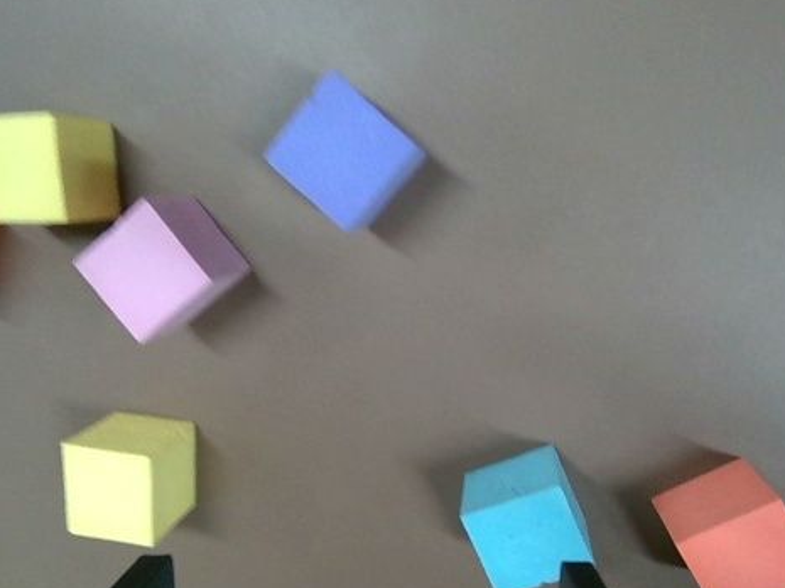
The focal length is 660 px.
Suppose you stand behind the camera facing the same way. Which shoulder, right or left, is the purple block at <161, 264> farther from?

right

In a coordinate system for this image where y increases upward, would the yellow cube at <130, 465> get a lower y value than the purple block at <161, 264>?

yes

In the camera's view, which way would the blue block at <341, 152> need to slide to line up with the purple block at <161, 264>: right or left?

left

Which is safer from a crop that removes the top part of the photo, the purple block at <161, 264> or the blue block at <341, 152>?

the purple block

